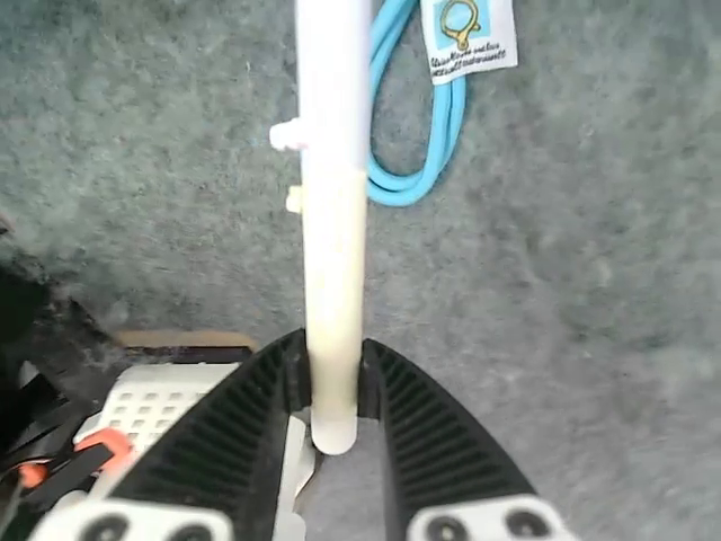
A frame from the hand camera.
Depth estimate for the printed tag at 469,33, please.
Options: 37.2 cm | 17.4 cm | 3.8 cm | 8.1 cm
17.4 cm

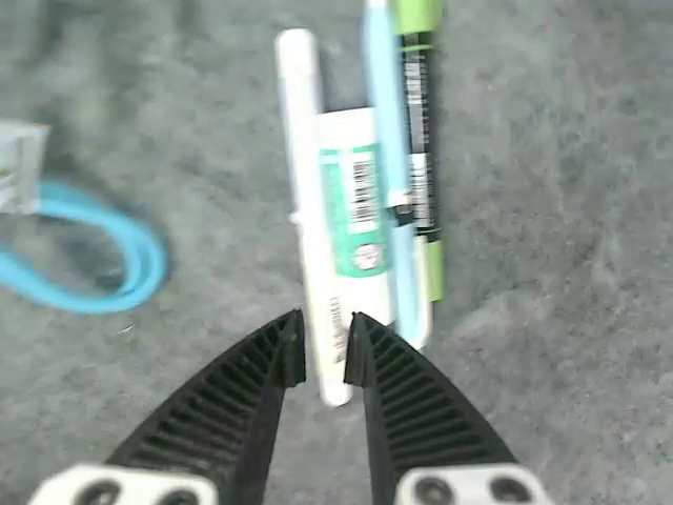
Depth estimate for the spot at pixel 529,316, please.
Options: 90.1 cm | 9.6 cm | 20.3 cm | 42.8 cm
20.3 cm

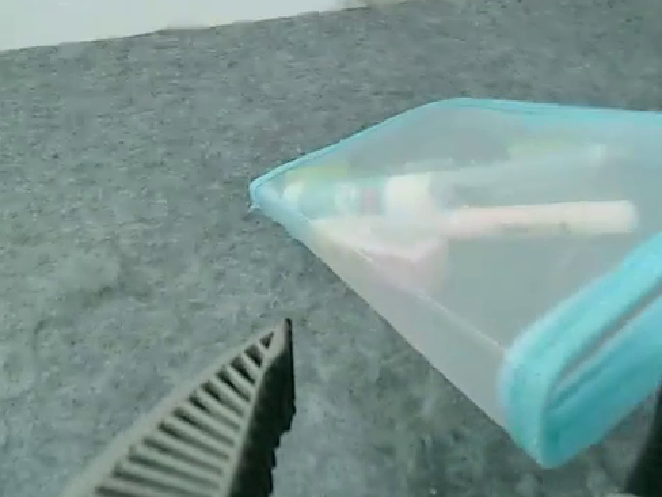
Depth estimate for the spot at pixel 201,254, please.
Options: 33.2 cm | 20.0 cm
33.2 cm

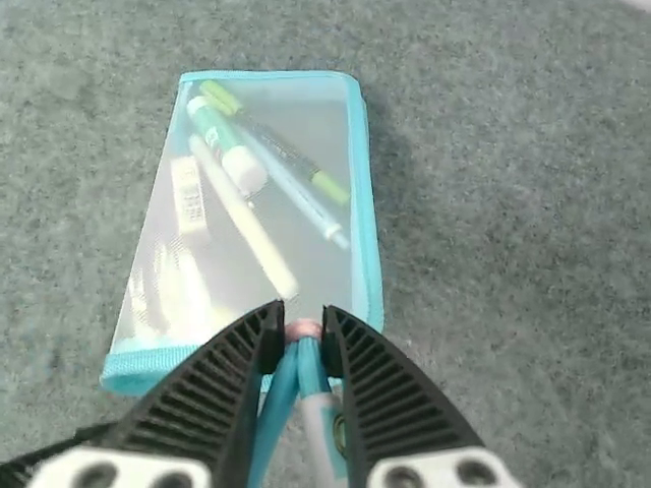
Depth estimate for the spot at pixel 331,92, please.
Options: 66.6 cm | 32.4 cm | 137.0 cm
32.4 cm

